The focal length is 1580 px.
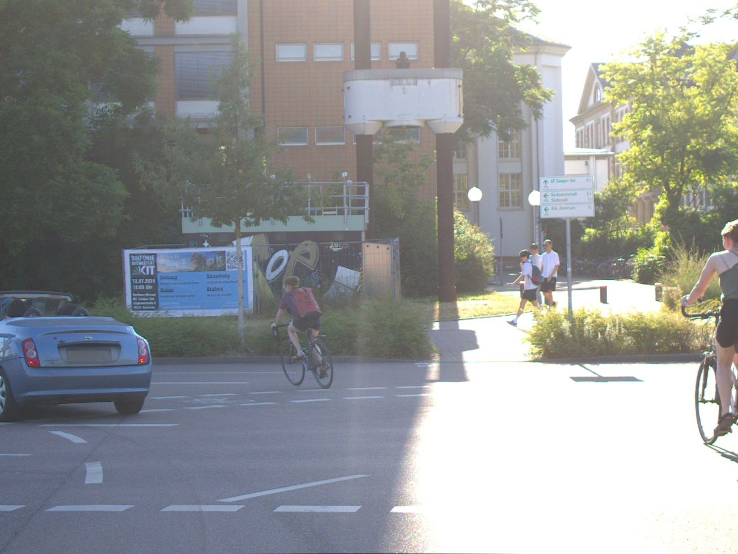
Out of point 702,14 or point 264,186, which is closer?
point 264,186

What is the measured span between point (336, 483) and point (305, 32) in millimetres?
58916

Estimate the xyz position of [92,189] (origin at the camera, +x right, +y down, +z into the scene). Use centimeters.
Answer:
(-745, -233, 4252)

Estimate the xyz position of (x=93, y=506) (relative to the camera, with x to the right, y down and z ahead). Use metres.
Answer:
(-1.71, 1.42, 9.84)

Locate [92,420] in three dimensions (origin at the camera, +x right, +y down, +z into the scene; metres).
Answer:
(-2.94, 1.52, 16.82)

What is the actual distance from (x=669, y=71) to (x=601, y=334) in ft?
133

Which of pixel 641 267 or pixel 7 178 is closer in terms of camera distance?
pixel 7 178

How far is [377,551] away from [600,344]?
21324mm

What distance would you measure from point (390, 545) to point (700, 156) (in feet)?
200

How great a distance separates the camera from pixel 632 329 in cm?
2917

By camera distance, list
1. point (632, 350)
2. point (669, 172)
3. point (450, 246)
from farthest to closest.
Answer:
point (669, 172) → point (450, 246) → point (632, 350)

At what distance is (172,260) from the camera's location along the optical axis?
40464 millimetres

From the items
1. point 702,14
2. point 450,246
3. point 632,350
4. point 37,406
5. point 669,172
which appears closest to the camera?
point 37,406

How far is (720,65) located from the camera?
68331 mm

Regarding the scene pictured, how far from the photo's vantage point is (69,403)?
16449 millimetres

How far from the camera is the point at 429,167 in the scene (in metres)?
57.2

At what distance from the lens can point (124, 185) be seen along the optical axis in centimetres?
4352

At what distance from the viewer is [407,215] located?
174 ft

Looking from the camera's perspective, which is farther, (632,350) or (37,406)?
(632,350)

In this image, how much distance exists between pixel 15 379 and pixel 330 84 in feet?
172

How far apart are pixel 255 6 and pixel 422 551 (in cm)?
6186

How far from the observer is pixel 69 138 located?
4163 cm

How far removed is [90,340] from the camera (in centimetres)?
1647
